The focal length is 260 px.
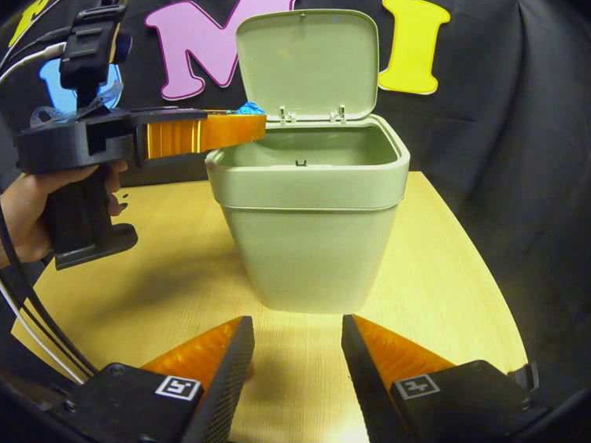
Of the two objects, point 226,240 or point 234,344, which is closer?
point 234,344

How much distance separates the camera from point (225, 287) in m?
0.422

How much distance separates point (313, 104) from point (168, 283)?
43.5cm

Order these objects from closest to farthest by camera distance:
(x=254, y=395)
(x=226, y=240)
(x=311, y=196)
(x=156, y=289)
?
(x=311, y=196) → (x=254, y=395) → (x=156, y=289) → (x=226, y=240)

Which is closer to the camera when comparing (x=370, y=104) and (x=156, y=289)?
(x=370, y=104)

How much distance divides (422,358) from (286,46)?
38.4cm

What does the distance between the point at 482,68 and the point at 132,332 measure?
39.07 inches

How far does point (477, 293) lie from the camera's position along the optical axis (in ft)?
1.137

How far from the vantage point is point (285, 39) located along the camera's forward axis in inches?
10.00

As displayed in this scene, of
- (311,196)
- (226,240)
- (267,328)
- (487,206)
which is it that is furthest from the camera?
(487,206)

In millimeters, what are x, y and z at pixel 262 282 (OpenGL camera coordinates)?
(-43, -90, -324)

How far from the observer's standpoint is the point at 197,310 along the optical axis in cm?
38.1

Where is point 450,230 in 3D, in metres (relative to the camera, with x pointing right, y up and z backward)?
(0.350, -0.025, -0.498)

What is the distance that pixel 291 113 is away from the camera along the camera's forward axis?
347 mm

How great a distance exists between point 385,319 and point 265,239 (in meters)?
0.235

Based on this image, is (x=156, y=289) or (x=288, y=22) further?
(x=156, y=289)

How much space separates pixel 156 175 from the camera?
741mm

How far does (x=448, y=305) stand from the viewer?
340 mm

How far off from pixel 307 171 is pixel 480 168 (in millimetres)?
703

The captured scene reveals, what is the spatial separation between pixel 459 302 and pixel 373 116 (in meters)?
0.366

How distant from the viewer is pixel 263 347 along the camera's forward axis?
1.058 ft

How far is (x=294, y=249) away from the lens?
0.882 feet

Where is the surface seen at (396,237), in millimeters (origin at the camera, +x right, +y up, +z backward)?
(206, -37, -491)
